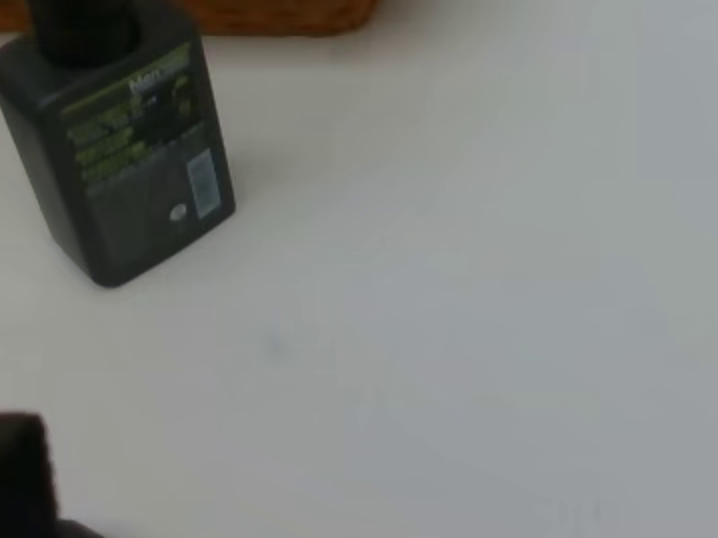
**Question:** Placing a thin print of this photo face down on a lightbox and looking down through the paper, which side would the grey pump bottle near column 115, row 137 appear on: right or left? Return JSON.
**Answer:** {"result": "right"}

**Question:** If horizontal pixel positions are counted from the image's left edge, is the grey pump bottle near column 115, row 137's value larger or smaller than the gripper's? Return JSON.
**Answer:** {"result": "smaller"}

